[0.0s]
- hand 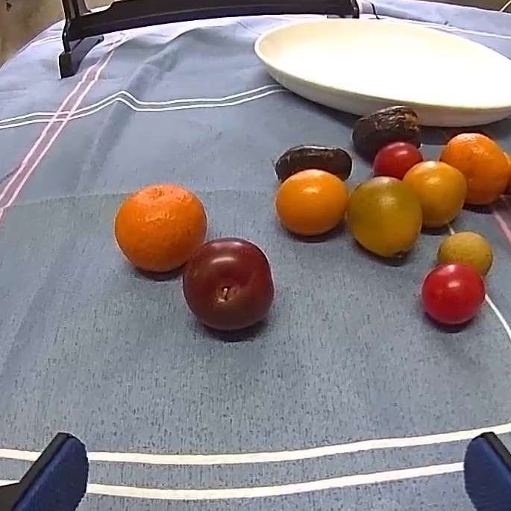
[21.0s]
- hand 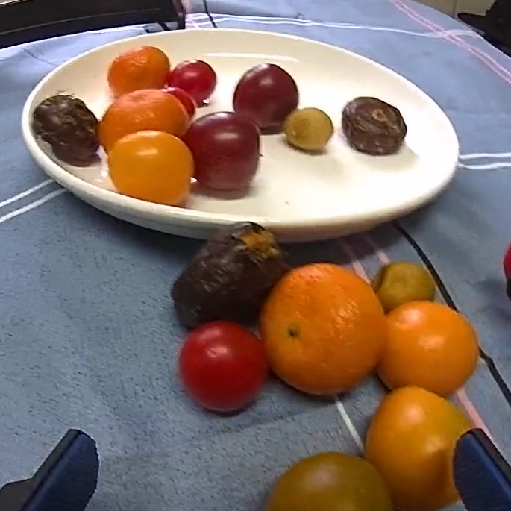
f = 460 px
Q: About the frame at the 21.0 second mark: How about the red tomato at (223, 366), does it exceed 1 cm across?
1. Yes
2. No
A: 1
